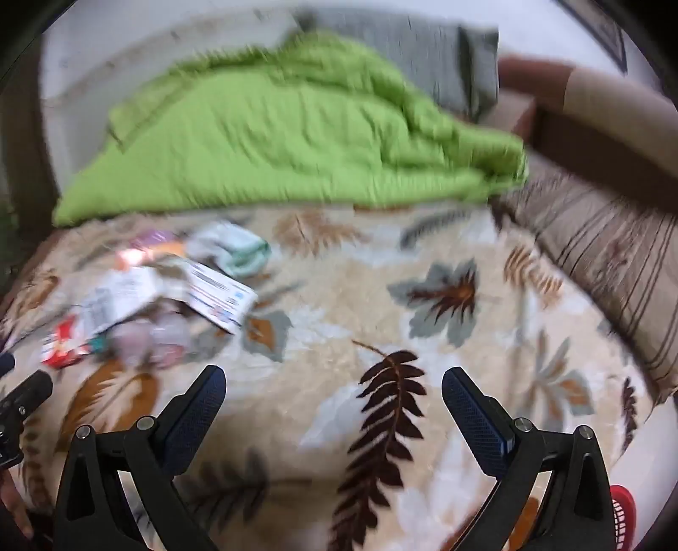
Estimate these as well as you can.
Along the camera's viewing axis, pixel column 365, row 217 is 0.43 metres out.
Between pixel column 238, row 228 and pixel column 409, row 94, the lens is nearest to pixel column 238, row 228.
Along the camera's viewing axis, pixel column 373, row 271 is 0.33 metres out.
Relative to the camera, pixel column 518, row 163 sits at a depth of 0.41 metres.
The camera is separated from pixel column 341, row 484 by 0.15 metres.
In the real scene, pixel column 373, row 271 and pixel column 436, row 482 are separated by 0.25 metres, point to point.
The distance from the camera to pixel column 436, row 482 comes out to 0.14 metres.
